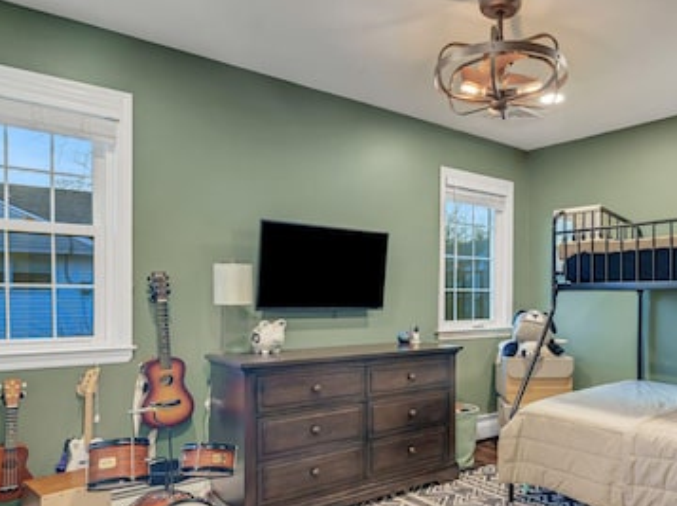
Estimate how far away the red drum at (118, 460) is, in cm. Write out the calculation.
Edges: (87, 462), (149, 462)
True size ≈ 26.1 cm
Apparent size = 149 − 87 = 62 px
Focal length ≈ 570 px
Depth = focal length × true size ÷ apparent size = 570 × 26.1 ÷ 62 = 240.0 cm
